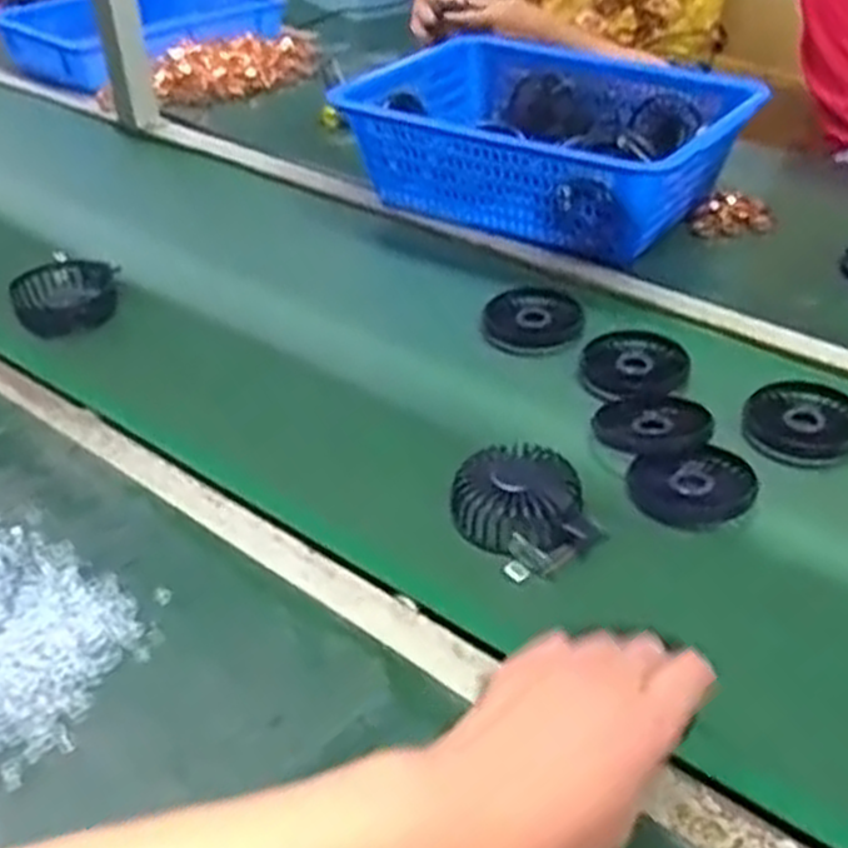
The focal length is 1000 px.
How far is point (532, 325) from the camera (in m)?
0.864
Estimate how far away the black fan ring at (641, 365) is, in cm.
80.2
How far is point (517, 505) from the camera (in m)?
0.658
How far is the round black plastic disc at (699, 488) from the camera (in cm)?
70.2
